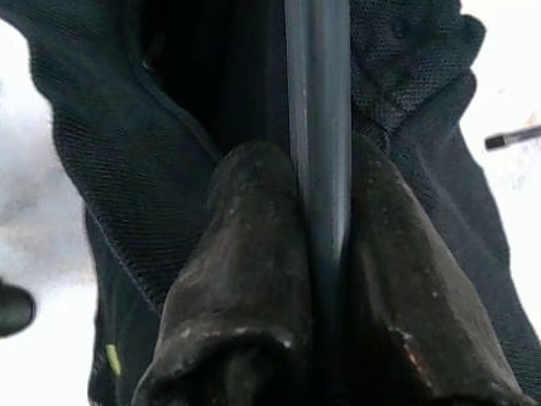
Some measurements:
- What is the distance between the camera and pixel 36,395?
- 64.8 cm
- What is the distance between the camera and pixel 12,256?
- 65.0 cm
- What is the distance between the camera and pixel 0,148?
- 66.0 cm
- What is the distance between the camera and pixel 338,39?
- 6.7 cm
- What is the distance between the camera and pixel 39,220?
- 66.3 cm
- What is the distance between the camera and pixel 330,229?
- 6.5 cm
